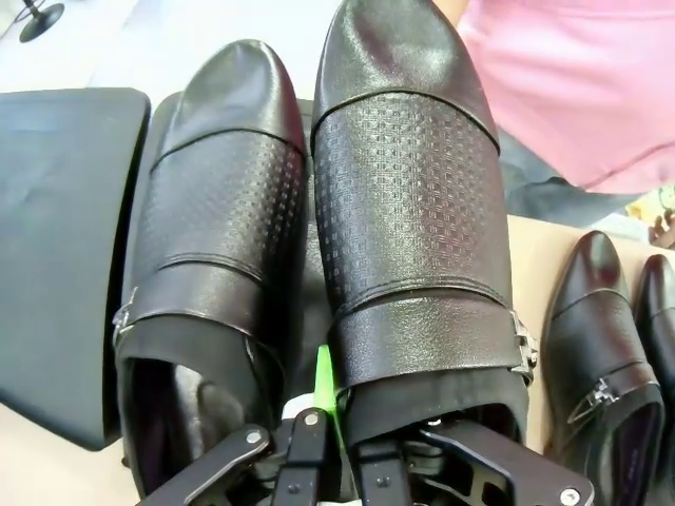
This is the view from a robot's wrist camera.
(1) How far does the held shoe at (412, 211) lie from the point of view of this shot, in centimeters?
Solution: around 11.0 centimeters
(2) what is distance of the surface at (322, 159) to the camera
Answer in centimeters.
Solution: around 12.9 centimeters
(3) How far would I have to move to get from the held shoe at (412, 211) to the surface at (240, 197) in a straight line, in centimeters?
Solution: around 7.9 centimeters
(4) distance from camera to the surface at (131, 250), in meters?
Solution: around 0.210 meters
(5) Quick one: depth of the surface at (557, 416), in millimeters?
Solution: around 272 millimeters
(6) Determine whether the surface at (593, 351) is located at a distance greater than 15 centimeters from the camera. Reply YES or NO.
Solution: YES
